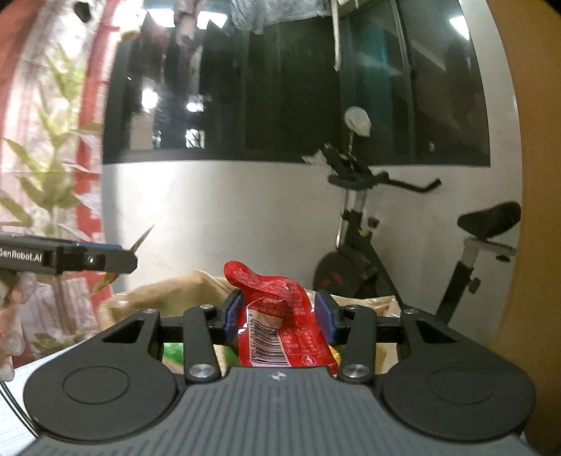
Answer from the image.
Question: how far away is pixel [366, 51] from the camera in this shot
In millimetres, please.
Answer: 1539 millimeters

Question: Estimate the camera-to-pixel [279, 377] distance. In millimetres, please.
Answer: 55 millimeters

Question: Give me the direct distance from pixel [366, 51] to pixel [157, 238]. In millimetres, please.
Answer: 1890 millimeters

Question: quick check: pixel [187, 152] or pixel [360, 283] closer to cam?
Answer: Pixel [360, 283]

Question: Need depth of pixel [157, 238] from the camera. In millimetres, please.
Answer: 1165 millimeters

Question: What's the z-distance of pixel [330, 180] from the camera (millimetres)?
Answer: 1027 millimeters

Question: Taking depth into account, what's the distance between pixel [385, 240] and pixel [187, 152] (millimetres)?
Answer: 1175 millimeters

